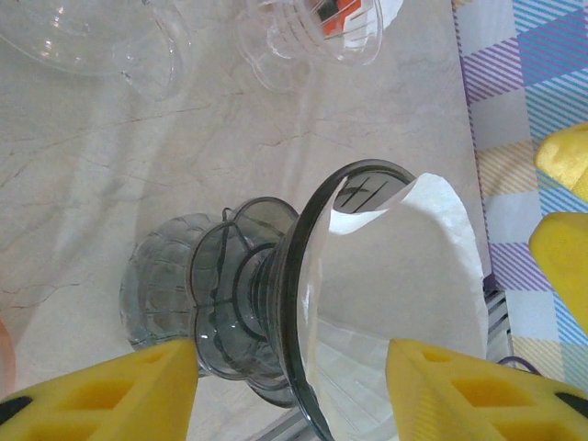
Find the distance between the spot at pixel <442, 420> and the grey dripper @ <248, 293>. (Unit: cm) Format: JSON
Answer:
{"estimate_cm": 12.1}
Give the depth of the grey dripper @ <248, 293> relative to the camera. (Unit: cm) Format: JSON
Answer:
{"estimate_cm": 17.4}
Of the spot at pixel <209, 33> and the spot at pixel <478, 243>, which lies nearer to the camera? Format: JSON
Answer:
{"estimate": "spot at pixel <209, 33>"}
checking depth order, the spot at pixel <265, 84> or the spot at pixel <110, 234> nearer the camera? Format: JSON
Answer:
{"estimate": "spot at pixel <110, 234>"}
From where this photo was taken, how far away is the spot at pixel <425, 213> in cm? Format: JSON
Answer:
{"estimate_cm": 14.6}
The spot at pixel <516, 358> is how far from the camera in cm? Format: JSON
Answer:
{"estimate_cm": 66.5}
